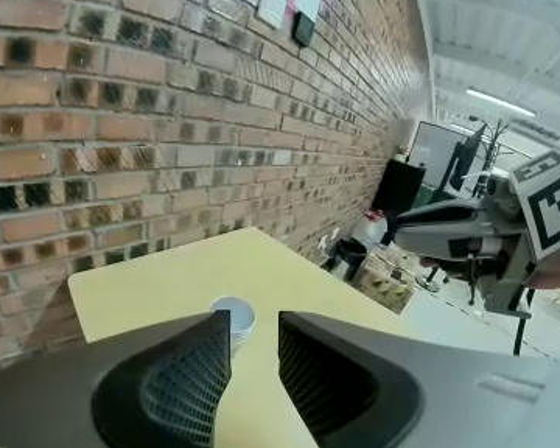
Question: Distance of the spot at pixel 310,403 from camera < 8.8 inches?
Answer: Yes.

Question: Distance of the spot at pixel 316,386 from camera < 2 inches?
Answer: No.

Question: Distance of the spot at pixel 227,3 from camera < 7 inches?
Answer: No.

Question: Distance of the spot at pixel 304,52 from camera < 50 inches?
Answer: Yes.

Question: Distance of the spot at pixel 252,73 from camera < 10 inches?
Answer: No.

Question: Distance of the spot at pixel 383,263 from camera < 98 inches?
Answer: Yes.

Question: i need the depth for the spot at pixel 189,369
Report lengths in inches. Number only.
Answer: 3.1

